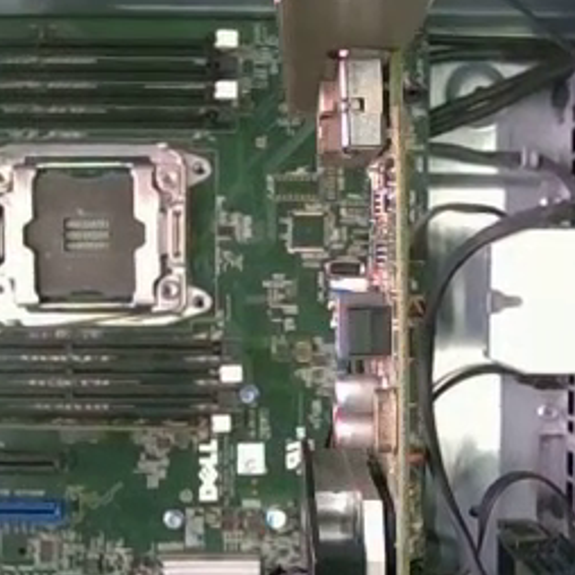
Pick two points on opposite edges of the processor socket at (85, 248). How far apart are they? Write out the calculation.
Real size ≈ 7.5 cm
Opposite edges: (84, 143), (87, 322)
Apparent size = √((87 - 84)² + (322 - 143)²) = 179 px
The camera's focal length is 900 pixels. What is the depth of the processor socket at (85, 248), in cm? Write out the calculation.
Distance from the camera = focal length × real size / apparent size = 900 × 7.5 / 179 = 37.7 cm
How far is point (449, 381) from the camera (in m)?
0.387
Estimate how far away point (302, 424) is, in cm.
38.1
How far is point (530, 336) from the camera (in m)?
0.301
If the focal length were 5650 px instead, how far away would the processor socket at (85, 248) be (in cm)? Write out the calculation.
Distance from the camera = focal length × real size / apparent size = 5650 × 7.5 / 179 = 236.7 cm
